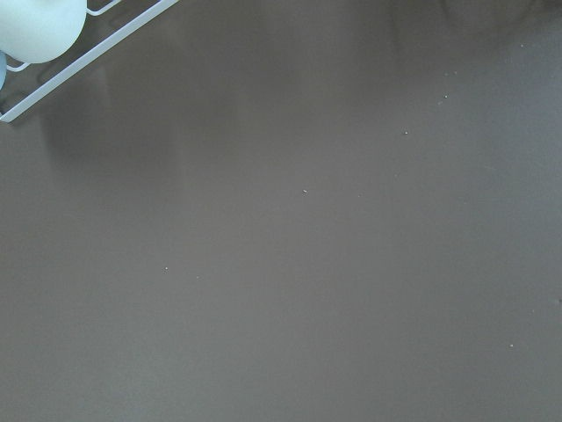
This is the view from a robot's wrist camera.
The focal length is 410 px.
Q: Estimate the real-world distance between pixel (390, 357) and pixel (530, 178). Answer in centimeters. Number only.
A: 20.6
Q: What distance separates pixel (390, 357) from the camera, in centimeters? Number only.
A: 38.4
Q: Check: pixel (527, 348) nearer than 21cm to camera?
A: No
